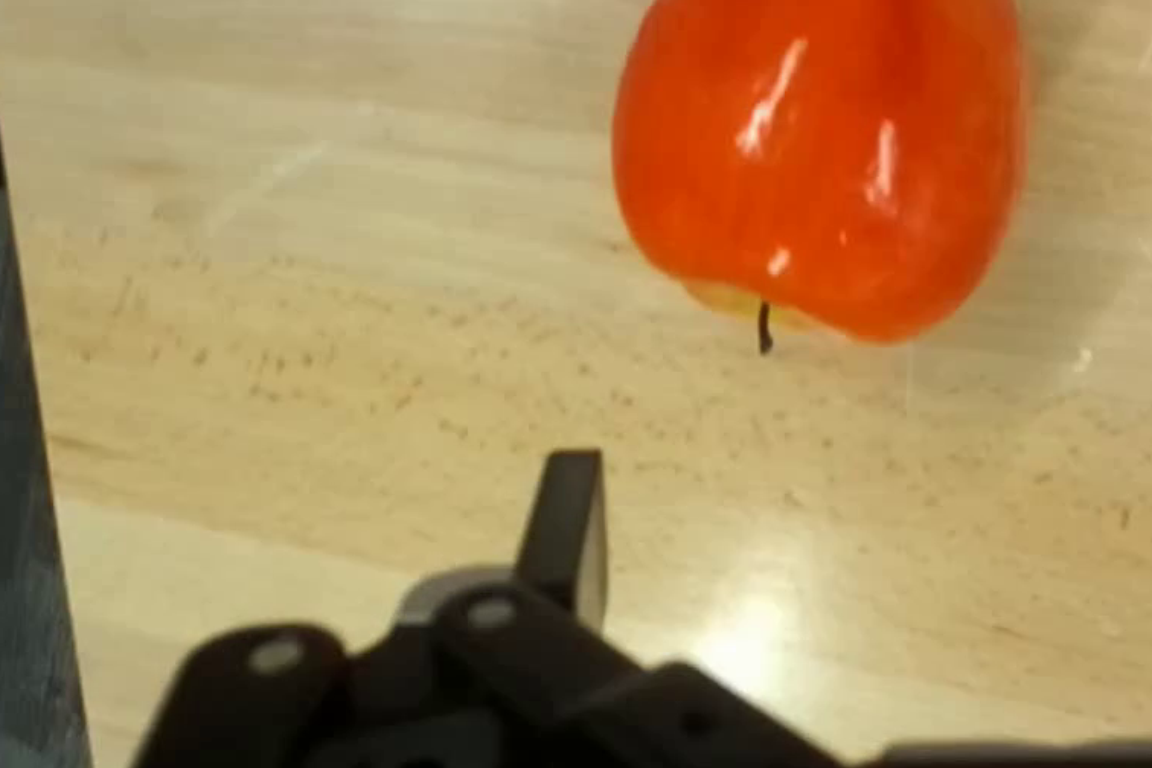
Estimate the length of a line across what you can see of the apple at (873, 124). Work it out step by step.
Physical span ≈ 7.3 cm
Opposite edges: (611, 124), (1026, 124)
Span in pixels = 1026 − 611 = 415 px
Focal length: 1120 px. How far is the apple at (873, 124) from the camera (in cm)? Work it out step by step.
Depth = focal length × physical span / span in pixels = 1120 × 7.3 / 415 = 19.7 cm
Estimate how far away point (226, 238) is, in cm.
30.0
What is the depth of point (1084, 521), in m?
0.270
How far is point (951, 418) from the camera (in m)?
0.269
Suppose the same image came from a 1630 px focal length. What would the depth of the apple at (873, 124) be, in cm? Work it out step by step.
Depth = focal length × physical span / span in pixels = 1630 × 7.3 / 415 = 28.7 cm
